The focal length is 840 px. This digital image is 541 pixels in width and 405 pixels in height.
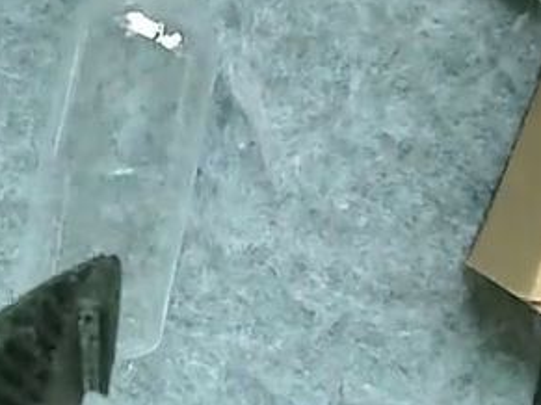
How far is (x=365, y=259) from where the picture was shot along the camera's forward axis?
25.9cm

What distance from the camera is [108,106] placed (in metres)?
0.241

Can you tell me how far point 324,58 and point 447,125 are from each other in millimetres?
42

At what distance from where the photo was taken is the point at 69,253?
246 millimetres

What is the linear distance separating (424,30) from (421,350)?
0.317 feet

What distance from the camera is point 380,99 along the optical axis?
0.827 ft

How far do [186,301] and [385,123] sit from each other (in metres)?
0.080

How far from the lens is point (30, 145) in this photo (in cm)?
23.9

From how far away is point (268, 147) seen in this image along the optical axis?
249mm

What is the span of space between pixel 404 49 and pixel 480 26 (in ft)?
0.078

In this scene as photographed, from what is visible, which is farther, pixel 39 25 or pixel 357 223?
pixel 357 223

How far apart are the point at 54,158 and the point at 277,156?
0.066 meters

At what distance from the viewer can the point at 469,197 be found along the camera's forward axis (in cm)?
26.1

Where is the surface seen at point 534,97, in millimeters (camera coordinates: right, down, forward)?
(78, -32, 257)

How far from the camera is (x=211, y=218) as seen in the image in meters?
0.250

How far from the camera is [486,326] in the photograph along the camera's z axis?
26.7 cm

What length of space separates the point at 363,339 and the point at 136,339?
0.069 meters

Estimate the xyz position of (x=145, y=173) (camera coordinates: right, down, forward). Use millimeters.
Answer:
(-37, -8, 245)

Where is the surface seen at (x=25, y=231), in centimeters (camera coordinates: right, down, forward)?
(-7.2, 0.9, 24.3)

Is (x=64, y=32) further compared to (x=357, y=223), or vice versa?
(x=357, y=223)
